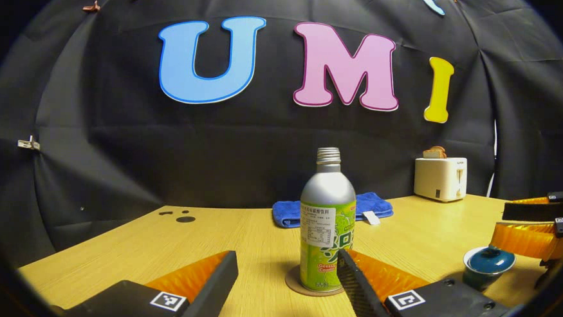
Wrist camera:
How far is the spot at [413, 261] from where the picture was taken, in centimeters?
23.2 centimeters.
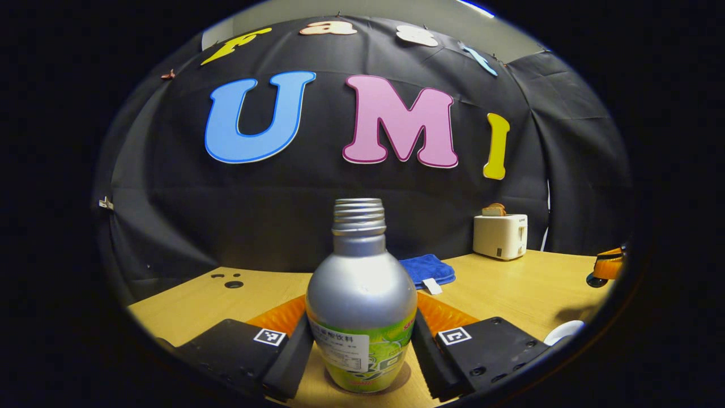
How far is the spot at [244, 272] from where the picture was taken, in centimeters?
39.5 centimeters.
